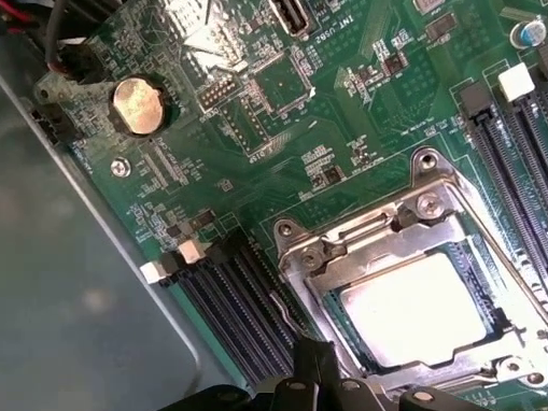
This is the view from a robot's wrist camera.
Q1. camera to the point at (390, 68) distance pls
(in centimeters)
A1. 13.3 centimeters

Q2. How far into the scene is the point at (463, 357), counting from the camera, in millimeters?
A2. 154 millimeters

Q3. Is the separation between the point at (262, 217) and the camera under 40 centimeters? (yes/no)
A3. Yes

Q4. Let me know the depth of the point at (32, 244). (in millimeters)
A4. 145 millimeters

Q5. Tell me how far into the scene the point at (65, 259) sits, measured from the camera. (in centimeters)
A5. 15.4 centimeters

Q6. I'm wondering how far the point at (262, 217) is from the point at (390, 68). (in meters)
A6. 0.070 meters

